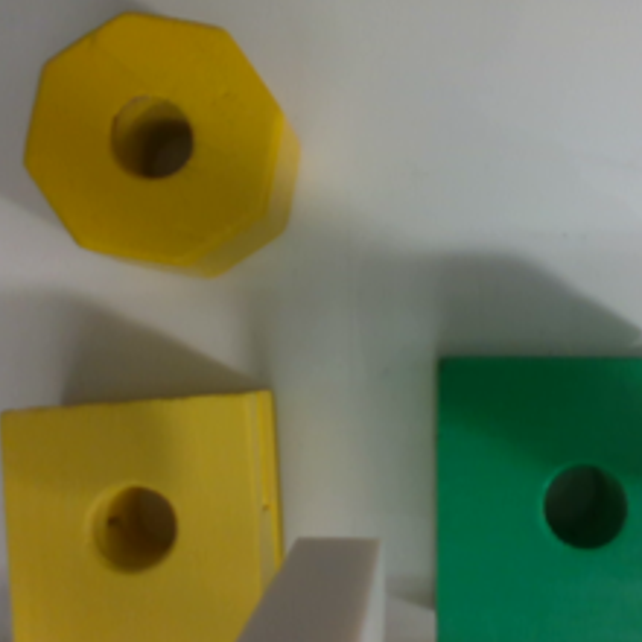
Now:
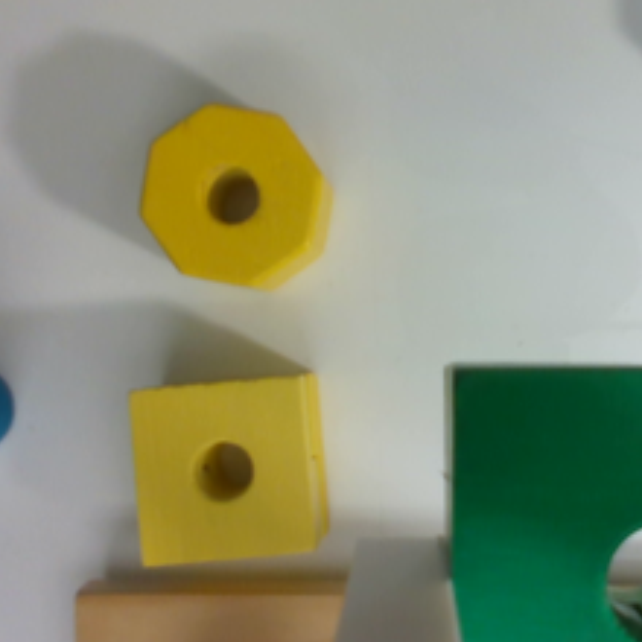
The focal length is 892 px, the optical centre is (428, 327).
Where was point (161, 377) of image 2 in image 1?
[59, 395]
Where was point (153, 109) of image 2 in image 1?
[57, 33]
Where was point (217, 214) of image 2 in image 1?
[135, 166]
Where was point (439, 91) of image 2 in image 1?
[442, 18]
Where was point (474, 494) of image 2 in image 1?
on the gripper
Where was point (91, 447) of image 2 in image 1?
out of view
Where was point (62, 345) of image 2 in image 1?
out of view
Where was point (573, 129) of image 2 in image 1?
[619, 72]
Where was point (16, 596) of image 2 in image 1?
out of view
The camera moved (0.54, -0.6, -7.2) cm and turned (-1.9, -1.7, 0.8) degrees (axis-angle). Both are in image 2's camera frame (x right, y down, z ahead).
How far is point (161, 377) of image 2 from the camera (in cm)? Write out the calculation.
In image 1: (59, 395)
Lens distortion: small
Without the rotation = (59, 395) rotated by (1.9, 1.7, -0.8) degrees = (91, 370)
Parallax in x = 91 - 161 = -70 px
Pixels from centre = 91 - 428 = -337 px
Depth = (focal length · move right - pixels from centre · move ahead) / parallax = (892 · 0.54 - (-337) · (-7.2)) / (-70) = (481.68 - 2426.4) / (-70) = -1944.72 / (-70) = 27.8 cm
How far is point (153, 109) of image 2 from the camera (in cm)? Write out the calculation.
In image 1: (57, 33)
Lens distortion: small
Without the rotation = (57, 33) rotated by (1.9, 1.7, -0.8) degrees = (79, 9)
Parallax in y = 9 - 109 = -100 px
Pixels from centre = 9 - 327 = -318 px
Depth = (focal length · move down - pixels from centre · move ahead) / parallax = (892 · (-0.6) - (-318) · (-7.2)) / (-100) = (-535.2 - 2289.6) / (-100) = -2824.8 / (-100) = 28.2 cm
